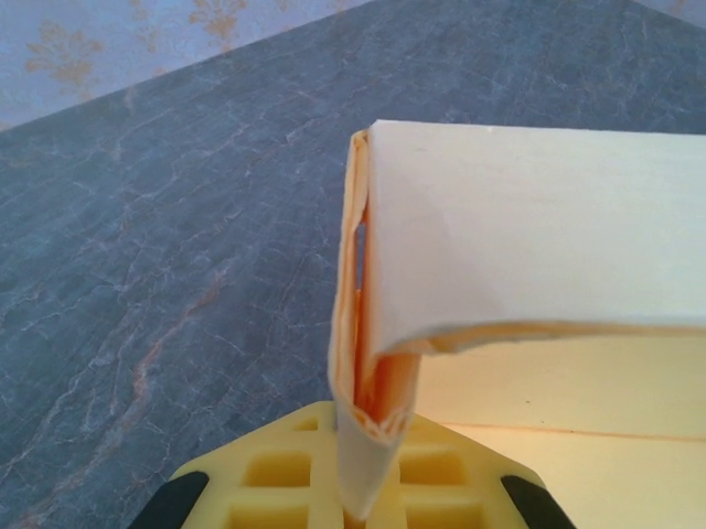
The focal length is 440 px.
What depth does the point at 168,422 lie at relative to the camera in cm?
22.3

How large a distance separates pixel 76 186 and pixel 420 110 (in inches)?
11.22

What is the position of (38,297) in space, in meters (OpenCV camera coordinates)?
(-0.191, 0.019, 0.266)

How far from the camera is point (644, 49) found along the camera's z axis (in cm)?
45.2

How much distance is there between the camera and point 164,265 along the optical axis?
0.922 feet

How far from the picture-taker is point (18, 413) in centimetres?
22.4

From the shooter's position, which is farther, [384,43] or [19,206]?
[384,43]

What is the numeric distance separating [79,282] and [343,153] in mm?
208

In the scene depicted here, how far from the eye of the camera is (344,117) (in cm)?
37.6

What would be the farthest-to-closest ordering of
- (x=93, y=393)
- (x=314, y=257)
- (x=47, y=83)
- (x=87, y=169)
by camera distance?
(x=47, y=83)
(x=87, y=169)
(x=314, y=257)
(x=93, y=393)

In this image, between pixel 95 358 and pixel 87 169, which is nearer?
pixel 95 358

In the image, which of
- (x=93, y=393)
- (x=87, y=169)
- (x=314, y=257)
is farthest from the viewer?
(x=87, y=169)

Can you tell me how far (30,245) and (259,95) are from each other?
0.22 m

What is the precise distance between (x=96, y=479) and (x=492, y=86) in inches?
16.71

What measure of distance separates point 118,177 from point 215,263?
11.9 cm

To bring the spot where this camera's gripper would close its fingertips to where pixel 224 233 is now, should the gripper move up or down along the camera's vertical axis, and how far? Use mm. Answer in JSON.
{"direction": "up", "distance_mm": 57}

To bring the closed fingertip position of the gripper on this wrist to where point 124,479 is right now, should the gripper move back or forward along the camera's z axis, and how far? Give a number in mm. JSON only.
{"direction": "forward", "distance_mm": 113}

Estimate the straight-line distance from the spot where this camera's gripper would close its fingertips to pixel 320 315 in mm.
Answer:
168

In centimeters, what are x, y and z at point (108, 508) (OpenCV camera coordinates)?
(-11.1, 11.3, 20.0)

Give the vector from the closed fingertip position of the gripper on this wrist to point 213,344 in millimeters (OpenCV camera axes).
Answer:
(-78, 11, 155)

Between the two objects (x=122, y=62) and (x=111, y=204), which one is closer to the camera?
(x=111, y=204)

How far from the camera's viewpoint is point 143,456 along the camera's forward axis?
0.699ft

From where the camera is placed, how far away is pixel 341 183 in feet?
1.07

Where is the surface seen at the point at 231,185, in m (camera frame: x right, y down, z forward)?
(-0.087, -0.060, 0.324)

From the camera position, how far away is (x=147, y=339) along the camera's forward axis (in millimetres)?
250

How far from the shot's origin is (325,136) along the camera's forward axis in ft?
1.18

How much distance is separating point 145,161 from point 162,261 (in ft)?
0.34
